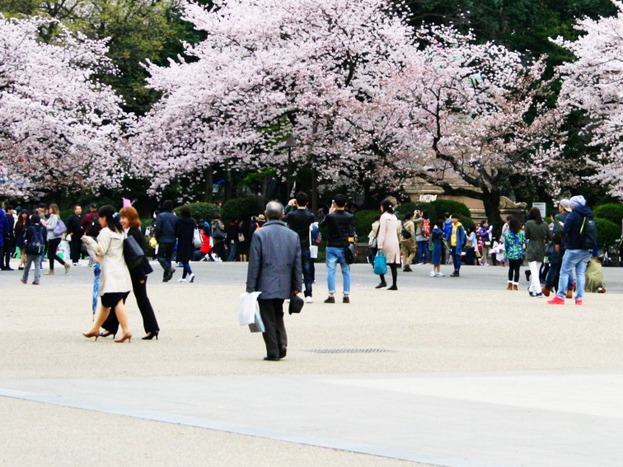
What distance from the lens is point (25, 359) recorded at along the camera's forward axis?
547 inches

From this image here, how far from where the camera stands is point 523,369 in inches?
519

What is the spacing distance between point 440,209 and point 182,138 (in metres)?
13.2

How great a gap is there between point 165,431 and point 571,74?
44.4 m

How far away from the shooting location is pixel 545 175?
5214 centimetres

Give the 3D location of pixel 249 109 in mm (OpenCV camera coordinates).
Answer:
(-2232, -4475, 50134)

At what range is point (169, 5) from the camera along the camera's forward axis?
207 ft

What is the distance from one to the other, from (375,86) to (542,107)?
7420 mm

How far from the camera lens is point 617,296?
88.2 ft

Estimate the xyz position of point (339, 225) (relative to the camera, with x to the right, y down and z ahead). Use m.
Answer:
(0.48, -0.14, 23.33)

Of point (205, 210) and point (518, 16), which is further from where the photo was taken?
point (518, 16)

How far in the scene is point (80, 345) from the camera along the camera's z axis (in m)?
15.6

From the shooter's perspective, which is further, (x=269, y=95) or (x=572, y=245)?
(x=269, y=95)

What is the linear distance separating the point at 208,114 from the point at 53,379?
131 feet

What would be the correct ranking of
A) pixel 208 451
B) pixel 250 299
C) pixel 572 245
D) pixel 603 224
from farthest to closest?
pixel 603 224
pixel 572 245
pixel 250 299
pixel 208 451

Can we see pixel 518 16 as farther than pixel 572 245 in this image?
Yes

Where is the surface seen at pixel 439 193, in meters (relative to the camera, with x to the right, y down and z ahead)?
(6.06, -1.91, 65.66)

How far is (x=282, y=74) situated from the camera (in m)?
49.4

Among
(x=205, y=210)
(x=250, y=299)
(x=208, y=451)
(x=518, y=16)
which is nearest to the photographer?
(x=208, y=451)

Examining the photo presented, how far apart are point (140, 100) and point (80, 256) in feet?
64.5

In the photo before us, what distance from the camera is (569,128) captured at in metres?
54.4

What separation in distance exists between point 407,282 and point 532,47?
90.6 ft

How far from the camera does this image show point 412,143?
49.4 m
